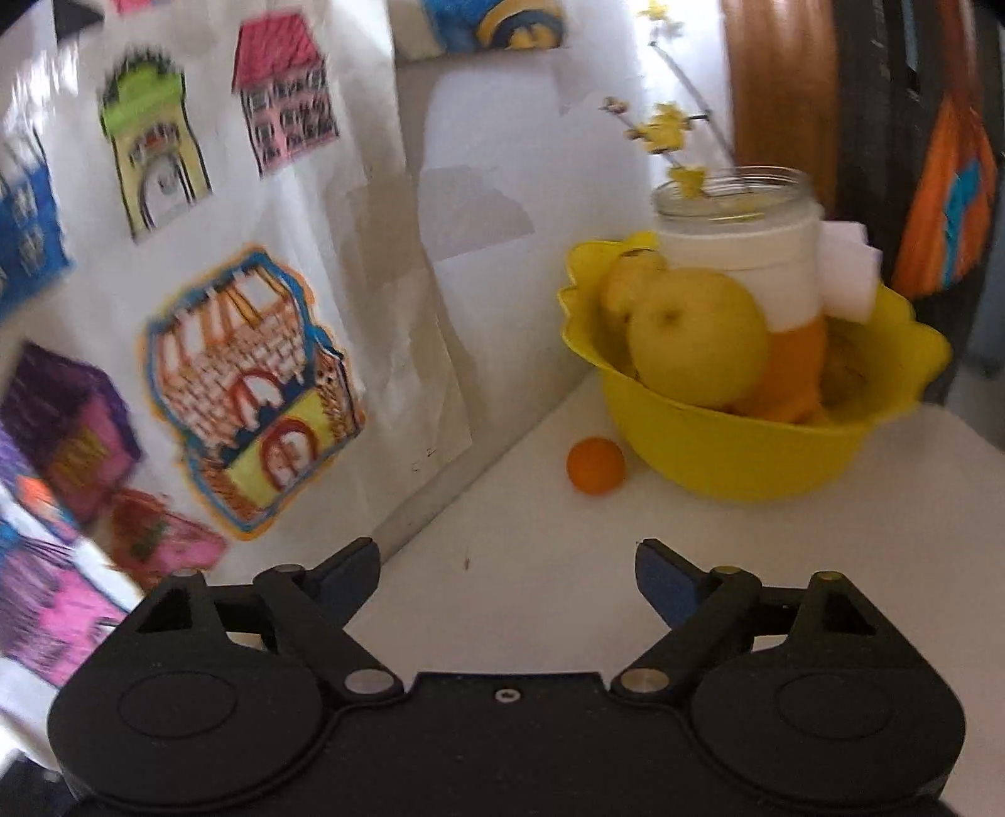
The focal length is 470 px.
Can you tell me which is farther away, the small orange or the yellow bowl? The small orange
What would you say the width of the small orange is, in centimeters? Approx. 3.6 cm
